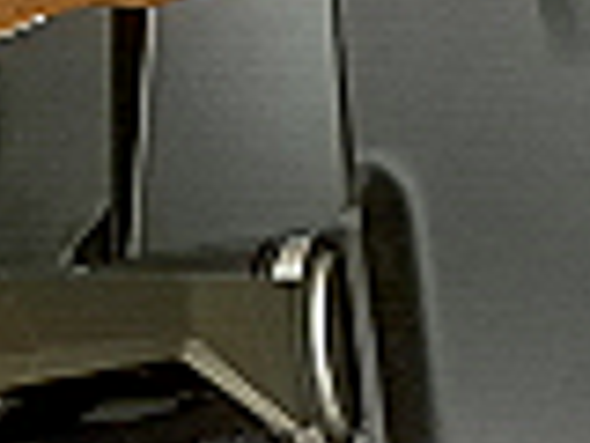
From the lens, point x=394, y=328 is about 40.0 cm away.
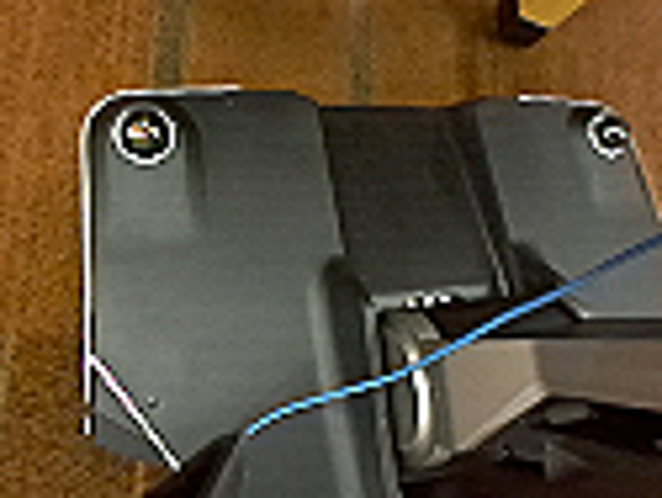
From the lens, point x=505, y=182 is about 53.8 cm away.
